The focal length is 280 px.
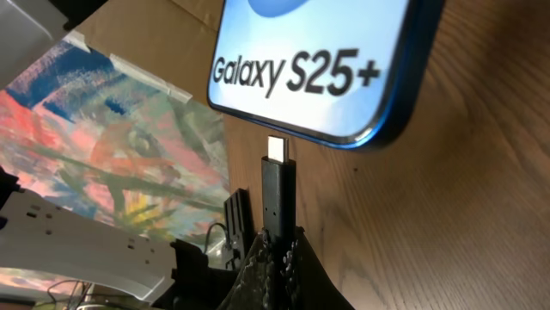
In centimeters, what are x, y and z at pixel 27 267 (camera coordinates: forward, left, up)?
(26.3, 23.2, -10.8)

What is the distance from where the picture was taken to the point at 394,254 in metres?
0.32

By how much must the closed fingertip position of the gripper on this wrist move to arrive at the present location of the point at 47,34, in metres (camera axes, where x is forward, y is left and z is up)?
(0.078, 0.140, 0.109)

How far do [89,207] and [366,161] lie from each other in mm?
1157

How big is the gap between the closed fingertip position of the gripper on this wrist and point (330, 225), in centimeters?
32.6

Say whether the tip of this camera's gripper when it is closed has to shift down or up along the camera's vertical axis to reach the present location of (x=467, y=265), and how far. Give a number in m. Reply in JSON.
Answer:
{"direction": "down", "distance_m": 0.072}

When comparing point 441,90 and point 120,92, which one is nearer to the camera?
point 441,90

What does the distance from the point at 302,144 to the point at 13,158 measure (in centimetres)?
97.6

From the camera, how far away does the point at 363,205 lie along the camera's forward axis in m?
0.37

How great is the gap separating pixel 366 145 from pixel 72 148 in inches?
43.08

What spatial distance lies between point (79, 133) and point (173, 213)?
0.52 metres

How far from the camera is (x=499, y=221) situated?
0.26 meters

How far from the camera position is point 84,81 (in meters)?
0.77

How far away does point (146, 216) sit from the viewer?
4.013 feet

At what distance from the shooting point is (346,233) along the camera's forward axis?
377mm

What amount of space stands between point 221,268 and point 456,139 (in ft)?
1.47

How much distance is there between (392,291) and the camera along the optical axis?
30.7 cm

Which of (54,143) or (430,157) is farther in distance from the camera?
(54,143)

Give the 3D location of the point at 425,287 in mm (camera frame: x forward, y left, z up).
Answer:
(283, -157, -136)

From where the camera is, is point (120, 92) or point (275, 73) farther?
point (120, 92)

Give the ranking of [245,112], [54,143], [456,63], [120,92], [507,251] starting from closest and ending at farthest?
1. [245,112]
2. [507,251]
3. [456,63]
4. [120,92]
5. [54,143]

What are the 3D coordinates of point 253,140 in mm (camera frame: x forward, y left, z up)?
(663, 46, 31)

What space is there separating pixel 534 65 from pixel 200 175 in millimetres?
994

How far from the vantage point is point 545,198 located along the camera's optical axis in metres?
0.24

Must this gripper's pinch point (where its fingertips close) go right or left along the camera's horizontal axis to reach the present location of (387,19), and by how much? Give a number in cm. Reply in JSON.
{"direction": "right", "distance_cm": 2.0}

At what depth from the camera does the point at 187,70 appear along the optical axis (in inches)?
30.47

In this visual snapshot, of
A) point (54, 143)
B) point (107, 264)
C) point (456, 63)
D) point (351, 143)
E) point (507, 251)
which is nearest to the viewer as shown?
point (351, 143)
